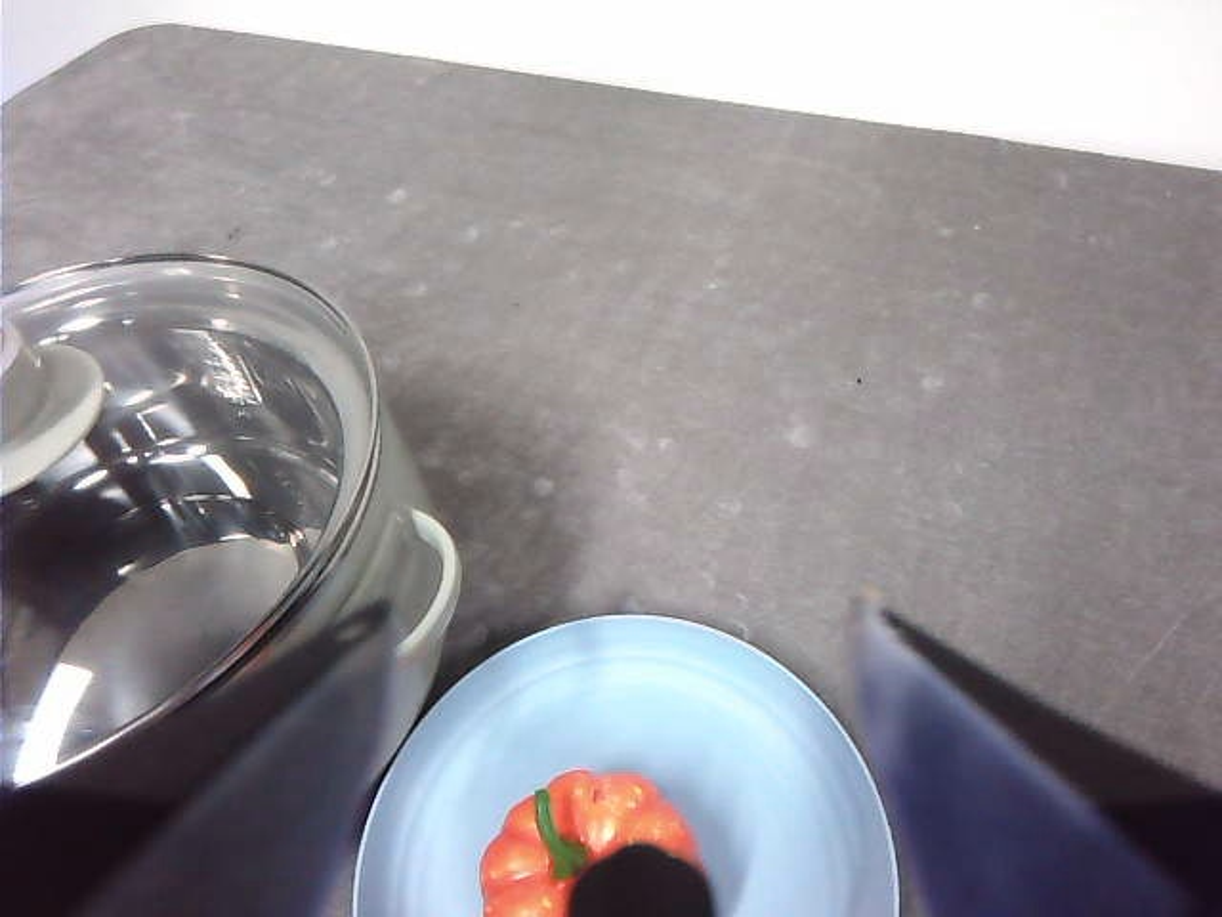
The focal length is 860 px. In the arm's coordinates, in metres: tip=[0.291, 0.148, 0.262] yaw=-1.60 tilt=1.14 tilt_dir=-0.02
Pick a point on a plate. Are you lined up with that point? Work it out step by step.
Plate: pixel (745, 747)
Going straight down, the gripper lands: below the image
Gap right in the image ≈ 0.048 m
Gap up in the image ≈ 0.089 m
Image right, in the arm's axes = (cos(yaw), sin(yaw)) = (cos(-1.60), sin(-1.60)) = (-0.029, -1.000)
Image up, in the arm's axes = (-sin(yaw), cos(yaw)) = (1.000, -0.029)
Move = gap right × image right + gap up × image up = 0.048 × (-0.029, -1.000) + 0.089 × (1.000, -0.029) = (0.088, -0.051) m
Goal = tip + move = (0.291, 0.148) + (0.088, -0.051) = (0.379, 0.097) m
Length of the move = √(0.088² + (-0.051)²) = 0.102 m
Lined up (within 0.02 m)? 0.102 ≥ 0.02, so no
